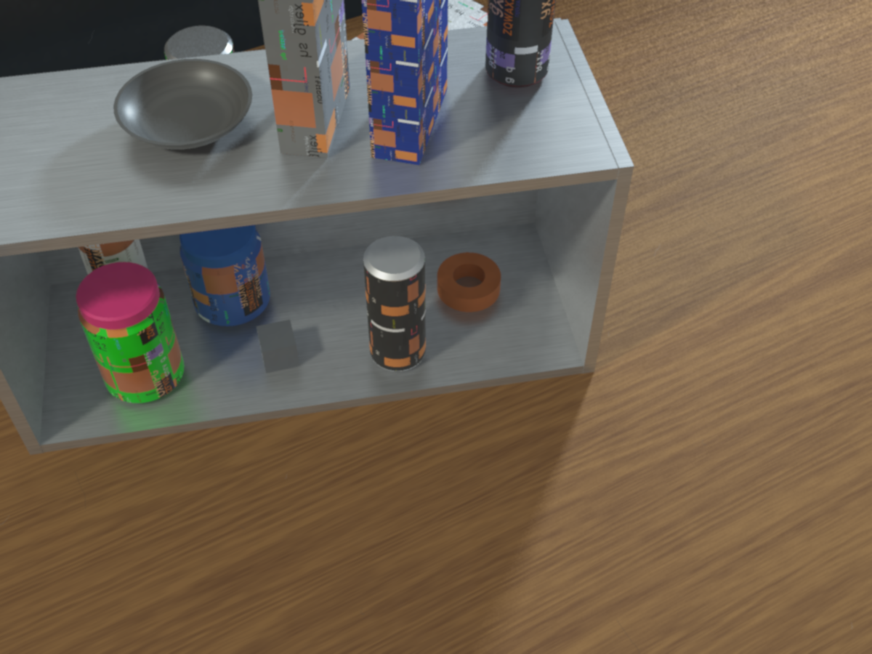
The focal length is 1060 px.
Query: From where this photo was taken, how far away is the jar near (226, 274)?
Result: 97.1 centimeters.
Query: Find the distance between the bowl near (183, 103) and the camera.
Result: 85.5 centimeters.
Query: How far back from the lens is the block near (277, 346)?
Result: 97.6 centimeters.
Query: How far does the spot at (180, 188) sit from the spot at (618, 261)?
Result: 49.1 centimeters.
Query: Quick one: depth of the spot at (579, 35)?
Result: 136.0 centimeters.
Query: please estimate depth for the spot at (150, 253)
Result: 105.9 centimeters.
